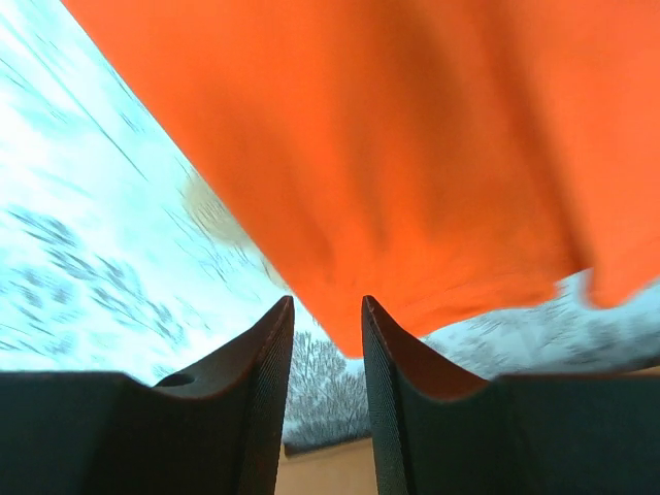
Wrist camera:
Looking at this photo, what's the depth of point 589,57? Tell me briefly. Point 589,57 sits about 12.1 cm away.
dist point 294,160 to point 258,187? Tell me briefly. I'd say 2.0 cm.
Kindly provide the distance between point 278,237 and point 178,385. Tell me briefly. Roughly 11.3 cm.
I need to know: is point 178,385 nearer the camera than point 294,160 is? Yep.
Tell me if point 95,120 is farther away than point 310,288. Nope.
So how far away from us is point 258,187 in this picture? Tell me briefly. Point 258,187 sits about 16.4 cm away.
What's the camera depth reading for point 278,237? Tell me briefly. It's about 17.9 cm away.
